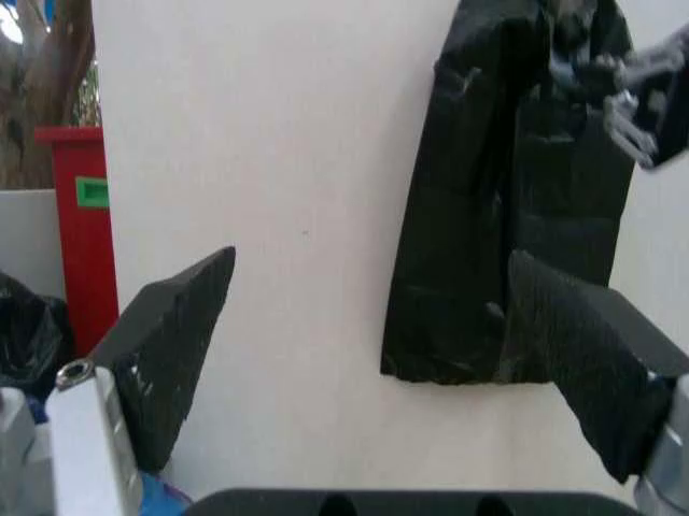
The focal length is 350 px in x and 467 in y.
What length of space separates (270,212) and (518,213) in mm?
341

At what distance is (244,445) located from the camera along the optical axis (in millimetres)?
579

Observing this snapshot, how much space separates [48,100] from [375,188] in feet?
2.489

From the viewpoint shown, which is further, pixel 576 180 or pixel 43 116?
pixel 43 116

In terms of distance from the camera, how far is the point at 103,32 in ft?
1.452

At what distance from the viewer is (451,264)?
49.0cm

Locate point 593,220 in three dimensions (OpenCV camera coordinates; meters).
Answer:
(0.333, -0.040, 0.465)

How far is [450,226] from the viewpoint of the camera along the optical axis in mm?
475

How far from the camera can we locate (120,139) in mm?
471

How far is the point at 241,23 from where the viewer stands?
45.0 centimetres

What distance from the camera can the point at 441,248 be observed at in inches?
19.06

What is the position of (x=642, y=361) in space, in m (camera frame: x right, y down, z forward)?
(0.063, 0.016, 0.074)

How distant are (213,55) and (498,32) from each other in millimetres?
359

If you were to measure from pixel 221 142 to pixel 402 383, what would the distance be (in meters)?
0.393

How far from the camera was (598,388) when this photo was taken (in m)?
0.085

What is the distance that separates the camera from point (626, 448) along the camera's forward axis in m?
0.078

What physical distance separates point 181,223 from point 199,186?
0.049 metres

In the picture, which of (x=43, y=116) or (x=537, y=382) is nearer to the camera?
(x=537, y=382)

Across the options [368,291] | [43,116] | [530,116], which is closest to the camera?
[530,116]

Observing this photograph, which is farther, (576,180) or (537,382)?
(537,382)

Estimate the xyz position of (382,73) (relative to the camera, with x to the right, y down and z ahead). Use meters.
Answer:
(0.052, -0.191, 0.475)

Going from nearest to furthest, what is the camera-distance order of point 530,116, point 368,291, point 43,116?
point 530,116, point 368,291, point 43,116

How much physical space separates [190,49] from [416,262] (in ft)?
1.217
